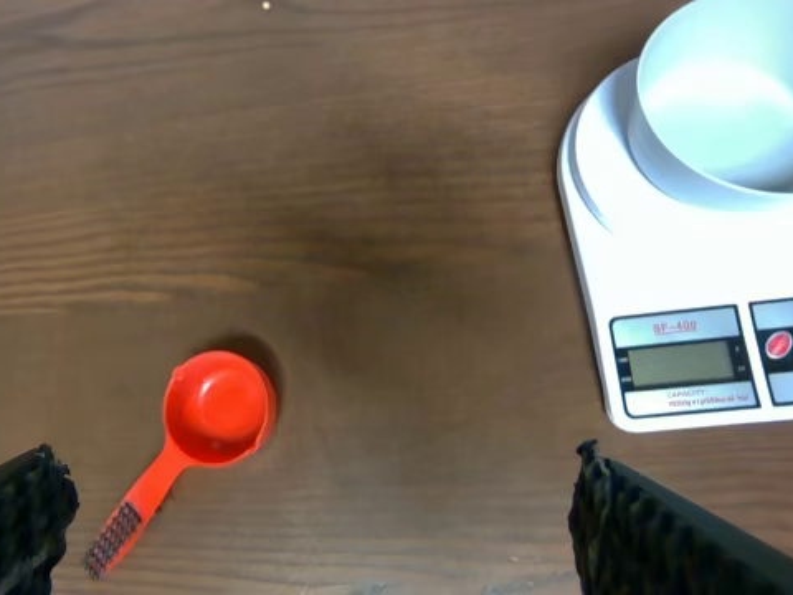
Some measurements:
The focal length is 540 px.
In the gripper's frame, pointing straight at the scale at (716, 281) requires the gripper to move down.
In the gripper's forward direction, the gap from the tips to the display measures 17.2 centimeters.
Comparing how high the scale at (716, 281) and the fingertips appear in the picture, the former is higher.
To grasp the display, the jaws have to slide right.
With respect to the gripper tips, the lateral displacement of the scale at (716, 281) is 21.4 centimeters right.
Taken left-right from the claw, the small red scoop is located 6.4 centimeters left.
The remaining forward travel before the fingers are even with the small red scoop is 19.6 centimeters.
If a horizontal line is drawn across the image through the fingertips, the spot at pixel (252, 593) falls below it.
